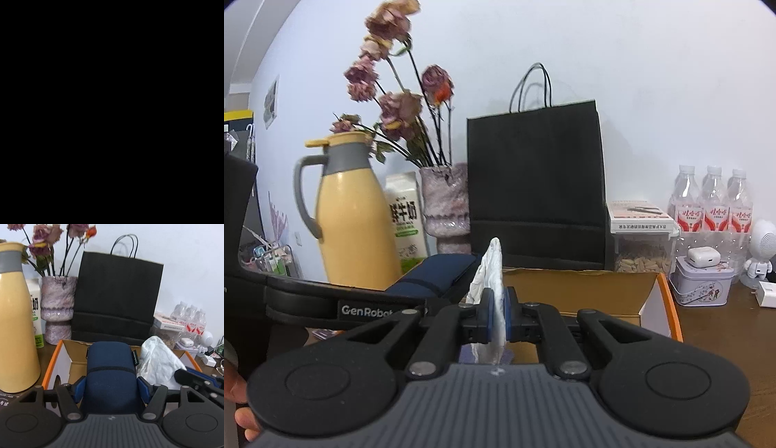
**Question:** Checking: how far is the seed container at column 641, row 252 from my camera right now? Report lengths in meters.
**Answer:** 0.365 m

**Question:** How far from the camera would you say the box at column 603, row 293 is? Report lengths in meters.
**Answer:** 0.294 m

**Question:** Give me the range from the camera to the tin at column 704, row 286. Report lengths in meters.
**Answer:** 0.312 m

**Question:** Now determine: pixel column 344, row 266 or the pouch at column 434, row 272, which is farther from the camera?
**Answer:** pixel column 344, row 266

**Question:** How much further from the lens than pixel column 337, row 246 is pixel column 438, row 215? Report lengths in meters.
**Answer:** 0.178 m

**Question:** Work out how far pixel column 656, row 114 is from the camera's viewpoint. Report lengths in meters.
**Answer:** 0.390 m

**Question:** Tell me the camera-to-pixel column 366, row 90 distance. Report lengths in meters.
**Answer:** 0.453 m

